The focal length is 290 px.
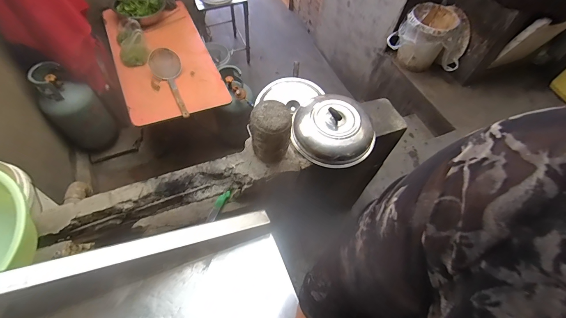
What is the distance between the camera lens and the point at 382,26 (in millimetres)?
2090

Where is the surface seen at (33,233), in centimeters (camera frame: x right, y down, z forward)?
(-60.4, 18.1, 69.4)

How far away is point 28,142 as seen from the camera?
1575 millimetres

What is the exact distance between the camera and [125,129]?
2.16 m

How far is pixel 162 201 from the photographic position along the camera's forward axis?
803 millimetres

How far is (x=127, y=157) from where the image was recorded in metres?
2.18

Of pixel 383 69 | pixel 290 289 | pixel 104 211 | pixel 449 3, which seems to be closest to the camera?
pixel 290 289

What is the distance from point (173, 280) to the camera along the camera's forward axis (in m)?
0.54

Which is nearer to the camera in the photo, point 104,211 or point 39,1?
point 104,211

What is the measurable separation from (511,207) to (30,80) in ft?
7.30

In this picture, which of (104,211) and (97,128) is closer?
(104,211)

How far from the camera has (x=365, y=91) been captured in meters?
2.52

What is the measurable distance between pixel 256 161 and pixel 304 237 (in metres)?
0.75

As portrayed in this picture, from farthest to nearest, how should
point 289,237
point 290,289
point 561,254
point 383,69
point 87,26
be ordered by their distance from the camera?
1. point 383,69
2. point 87,26
3. point 289,237
4. point 290,289
5. point 561,254

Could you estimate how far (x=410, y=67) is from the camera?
203.3 cm

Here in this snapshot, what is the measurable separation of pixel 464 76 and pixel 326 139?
1653mm

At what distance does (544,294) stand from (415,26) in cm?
204.3

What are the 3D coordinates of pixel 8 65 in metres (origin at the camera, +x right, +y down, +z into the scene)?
(-1.447, -0.492, 1.514)

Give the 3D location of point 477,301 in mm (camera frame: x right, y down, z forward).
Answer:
(98, 72, 145)

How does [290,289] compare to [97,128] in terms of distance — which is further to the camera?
[97,128]

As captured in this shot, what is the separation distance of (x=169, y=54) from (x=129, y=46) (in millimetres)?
288

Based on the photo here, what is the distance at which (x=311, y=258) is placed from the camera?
140.8 cm

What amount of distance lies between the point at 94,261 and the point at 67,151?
6.133 feet
